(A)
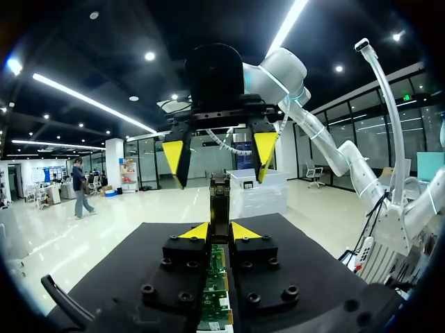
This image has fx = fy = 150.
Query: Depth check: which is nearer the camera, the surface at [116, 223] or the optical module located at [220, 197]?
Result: the optical module located at [220, 197]
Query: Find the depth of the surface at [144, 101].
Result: 2.97 m
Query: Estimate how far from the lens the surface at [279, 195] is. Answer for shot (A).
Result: 2.44 m
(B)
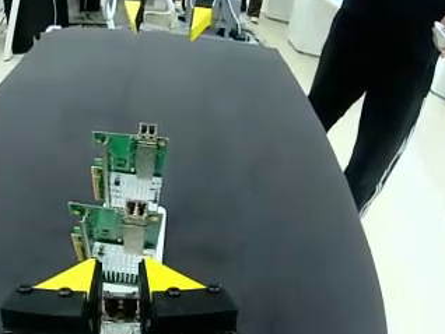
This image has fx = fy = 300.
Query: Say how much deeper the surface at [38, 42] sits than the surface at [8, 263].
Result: 0.37 m
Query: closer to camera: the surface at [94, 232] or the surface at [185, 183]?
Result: the surface at [94, 232]
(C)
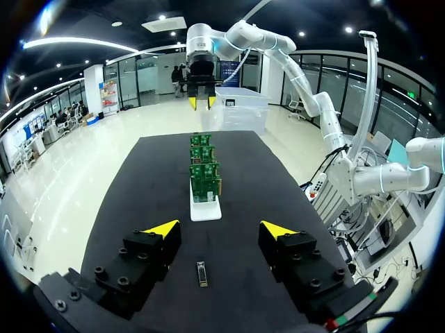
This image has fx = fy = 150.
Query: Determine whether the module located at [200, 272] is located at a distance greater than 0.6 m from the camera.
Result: no
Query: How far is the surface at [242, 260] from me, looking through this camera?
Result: 0.27 m
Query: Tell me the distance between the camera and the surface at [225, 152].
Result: 0.65 m
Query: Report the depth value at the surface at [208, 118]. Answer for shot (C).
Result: 3.11 m
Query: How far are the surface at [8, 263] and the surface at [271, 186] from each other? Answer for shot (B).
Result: 0.36 m
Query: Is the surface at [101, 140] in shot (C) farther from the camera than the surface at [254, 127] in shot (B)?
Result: yes
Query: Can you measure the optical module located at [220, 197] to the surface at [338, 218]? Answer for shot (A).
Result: 2.65 m
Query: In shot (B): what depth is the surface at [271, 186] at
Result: 0.43 m
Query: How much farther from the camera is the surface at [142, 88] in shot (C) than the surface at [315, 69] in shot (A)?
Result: 2.47 m
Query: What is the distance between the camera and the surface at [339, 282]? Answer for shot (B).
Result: 0.34 m
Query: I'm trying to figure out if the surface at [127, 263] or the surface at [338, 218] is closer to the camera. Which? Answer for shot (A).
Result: the surface at [127, 263]
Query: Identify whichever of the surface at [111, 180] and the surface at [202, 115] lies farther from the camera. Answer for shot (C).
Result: the surface at [202, 115]
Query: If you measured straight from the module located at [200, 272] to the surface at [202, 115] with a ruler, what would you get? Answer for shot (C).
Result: 3.60 m
